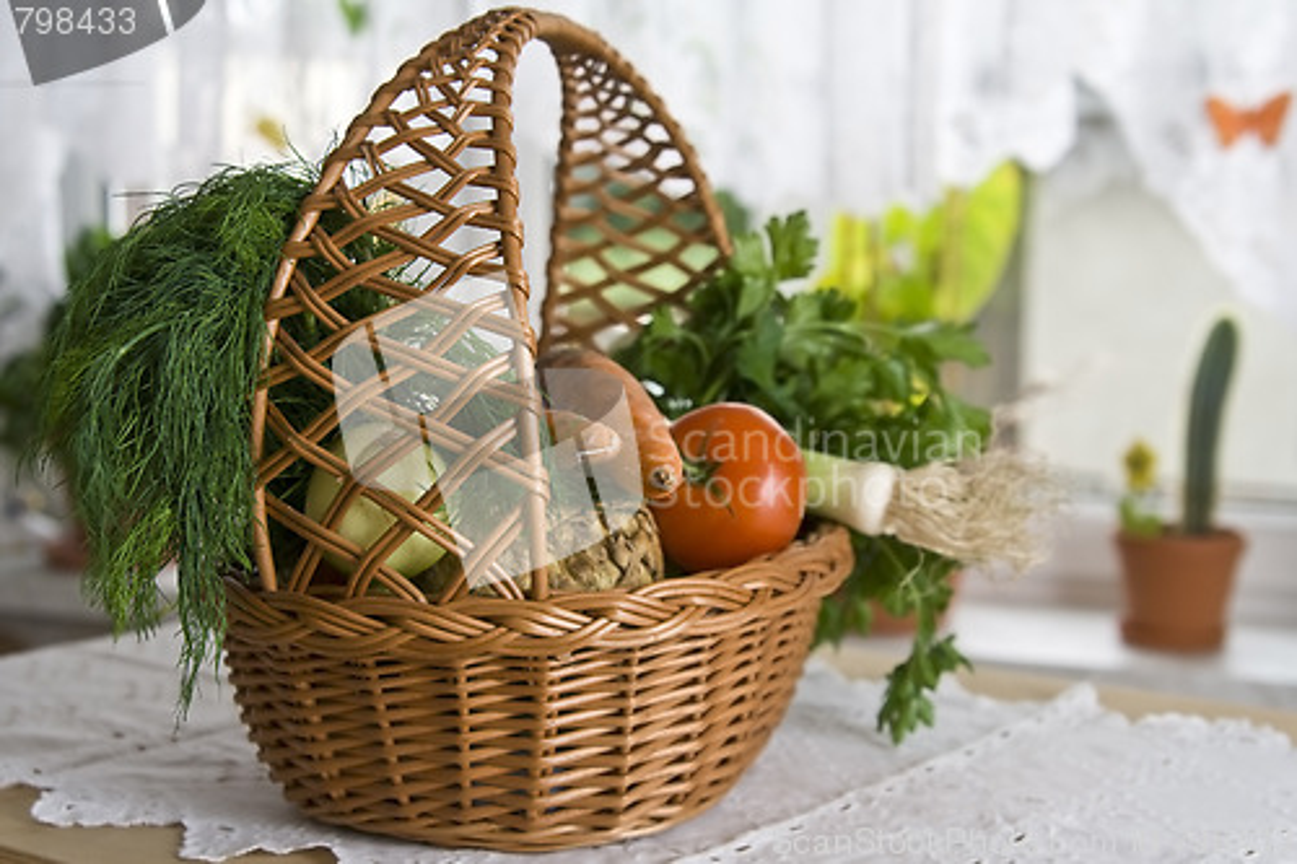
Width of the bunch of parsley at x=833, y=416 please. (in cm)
I'd put it at 16.2cm.
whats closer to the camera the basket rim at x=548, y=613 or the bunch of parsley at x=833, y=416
The basket rim is the nearer one.
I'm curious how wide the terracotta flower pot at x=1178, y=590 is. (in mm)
roughly 96mm
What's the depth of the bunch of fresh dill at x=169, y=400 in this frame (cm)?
Its depth is about 92.3cm.
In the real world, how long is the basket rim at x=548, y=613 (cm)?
Probably 25.8cm.
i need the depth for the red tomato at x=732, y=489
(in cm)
The depth is 102.3cm.
